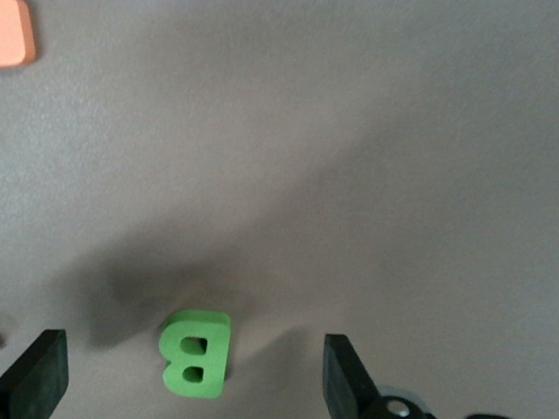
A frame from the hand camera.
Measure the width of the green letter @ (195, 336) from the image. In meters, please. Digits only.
0.024
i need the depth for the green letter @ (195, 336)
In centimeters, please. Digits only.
15.4
